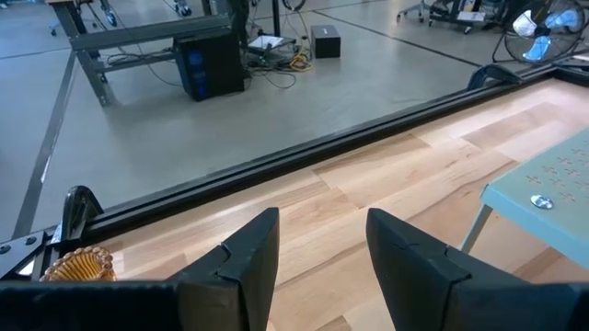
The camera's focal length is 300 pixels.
**Question:** Measure the sideways offset of the amber ribbed candle holder at column 85, row 265 from the jaws. Use centimeters.
**Answer:** Estimate: 14.9 cm left.

**Question:** What's the approach-axis offset to the amber ribbed candle holder at column 85, row 265 from the fingertips in centimeters?
**Answer:** Something like 6.2 cm.

**Question:** Relative to the claw's center line in the wrist camera, how far up or down is the amber ribbed candle holder at column 85, row 265 in centimeters?
**Answer:** Estimate: 7.0 cm down.

